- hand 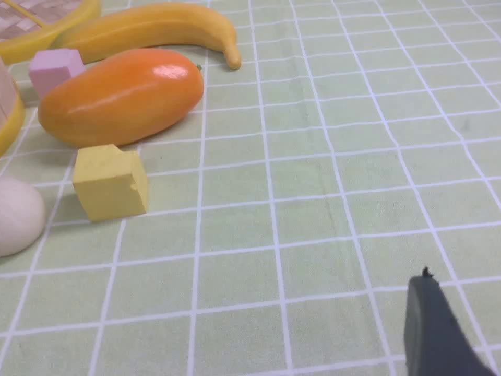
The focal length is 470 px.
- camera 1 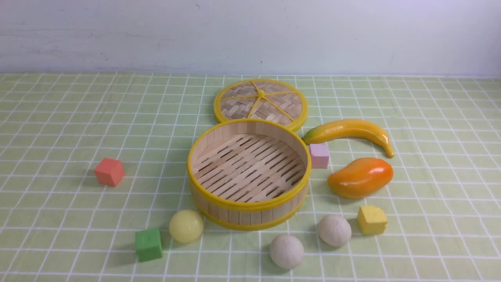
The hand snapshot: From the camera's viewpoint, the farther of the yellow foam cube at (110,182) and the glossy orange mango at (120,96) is the glossy orange mango.
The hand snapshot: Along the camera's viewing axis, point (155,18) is 48.1 cm out.
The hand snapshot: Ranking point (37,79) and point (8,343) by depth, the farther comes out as point (37,79).
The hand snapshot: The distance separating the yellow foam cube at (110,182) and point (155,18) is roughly 24.4 cm.
